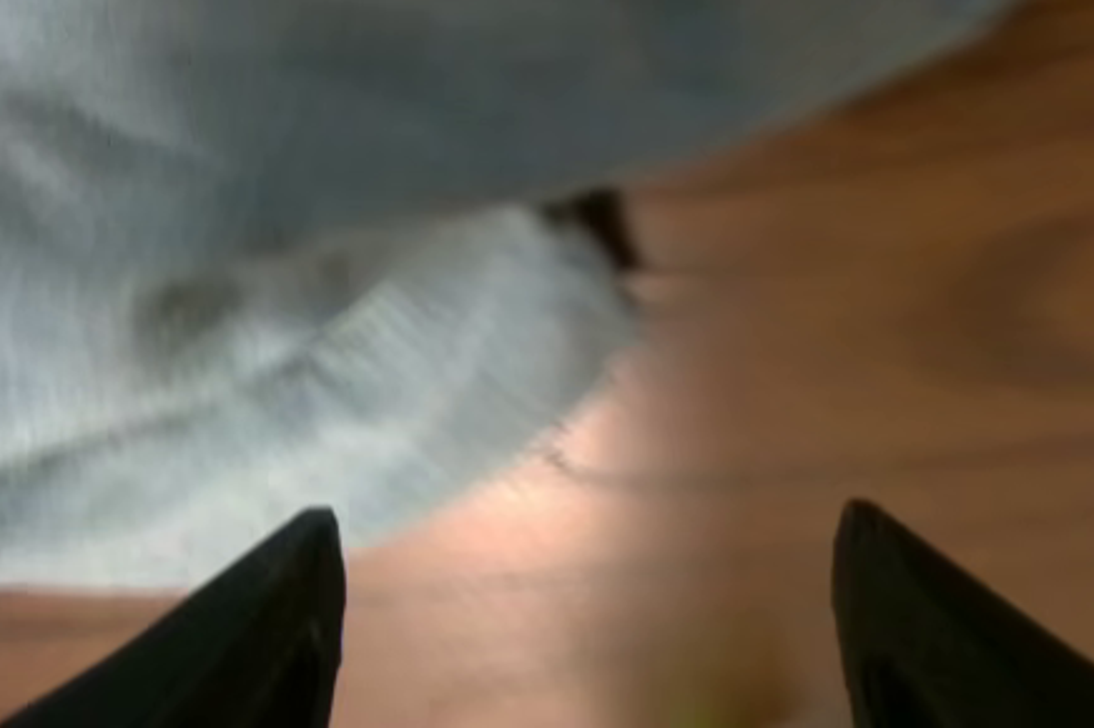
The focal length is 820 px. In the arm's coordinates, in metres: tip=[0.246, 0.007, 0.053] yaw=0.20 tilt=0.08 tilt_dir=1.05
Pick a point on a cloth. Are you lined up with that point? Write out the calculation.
Cloth: pixel (214, 61)
Spot straight below the gripper: (564, 326)
Gap right in the picture ≈ -0.059 m
Gap up in the picture ≈ 0.051 m
Picture right, in the arm's axes = (cos(yaw), sin(yaw)) = (cos(0.20), sin(0.20)) = (0.980, 0.199)
Picture up, in the arm's axes = (-sin(yaw), cos(yaw)) = (-0.199, 0.980)
Move = gap right × picture right + gap up × picture up = -0.059 × (0.980, 0.199) + 0.051 × (-0.199, 0.980) = (-0.068, 0.038) m
Goal = tip + move = (0.246, 0.007) + (-0.068, 0.038) = (0.178, 0.045) m
Length of the move = √((-0.068)² + 0.038²) = 0.078 m
Lined up (within 0.02 m)? 0.078 ≥ 0.02, so no
